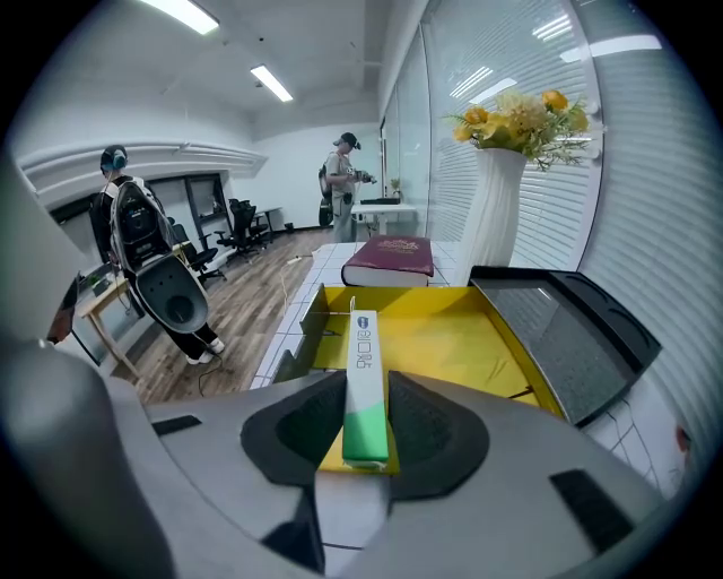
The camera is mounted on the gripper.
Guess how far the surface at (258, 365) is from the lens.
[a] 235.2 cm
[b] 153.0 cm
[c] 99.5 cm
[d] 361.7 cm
c
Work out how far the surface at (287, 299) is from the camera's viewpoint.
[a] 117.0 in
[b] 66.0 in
b
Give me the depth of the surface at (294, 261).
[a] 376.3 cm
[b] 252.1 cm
b
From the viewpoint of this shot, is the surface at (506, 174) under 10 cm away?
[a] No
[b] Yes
a
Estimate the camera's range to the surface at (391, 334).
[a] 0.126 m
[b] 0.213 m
b
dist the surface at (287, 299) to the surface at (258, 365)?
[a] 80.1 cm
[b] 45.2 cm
a
